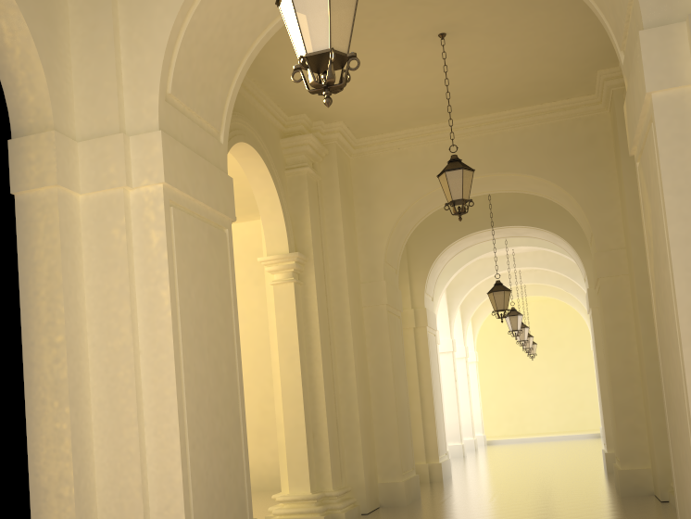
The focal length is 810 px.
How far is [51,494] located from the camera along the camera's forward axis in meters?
5.86

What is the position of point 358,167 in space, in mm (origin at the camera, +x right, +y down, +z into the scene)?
(233, -1661, 15141)

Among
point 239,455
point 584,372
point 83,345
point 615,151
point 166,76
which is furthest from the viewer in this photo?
point 584,372

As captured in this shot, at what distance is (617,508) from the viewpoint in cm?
1165

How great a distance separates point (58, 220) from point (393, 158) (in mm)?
9419

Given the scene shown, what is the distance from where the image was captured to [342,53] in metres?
4.51

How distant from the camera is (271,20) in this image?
7.83 m

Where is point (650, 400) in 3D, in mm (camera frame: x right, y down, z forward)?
(4560, 2124, 12266)

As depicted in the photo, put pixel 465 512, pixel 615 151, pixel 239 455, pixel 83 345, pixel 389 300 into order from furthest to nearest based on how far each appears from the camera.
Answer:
pixel 389 300, pixel 615 151, pixel 465 512, pixel 239 455, pixel 83 345

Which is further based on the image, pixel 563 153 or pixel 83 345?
pixel 563 153

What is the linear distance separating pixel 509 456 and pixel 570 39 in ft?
53.9

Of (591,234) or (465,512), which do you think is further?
(591,234)

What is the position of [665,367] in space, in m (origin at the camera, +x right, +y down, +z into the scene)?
(2.42, 0.83, 6.25)

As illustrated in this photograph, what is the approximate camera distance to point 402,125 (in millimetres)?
14592

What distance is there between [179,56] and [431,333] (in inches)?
536

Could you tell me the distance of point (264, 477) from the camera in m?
19.2

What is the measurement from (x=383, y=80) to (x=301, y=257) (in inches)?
115

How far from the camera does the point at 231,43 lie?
756 cm

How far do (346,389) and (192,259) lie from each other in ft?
23.4

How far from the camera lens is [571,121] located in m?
14.3

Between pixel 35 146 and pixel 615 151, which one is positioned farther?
pixel 615 151

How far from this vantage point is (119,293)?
6.32 metres

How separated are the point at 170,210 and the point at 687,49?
12.7 ft
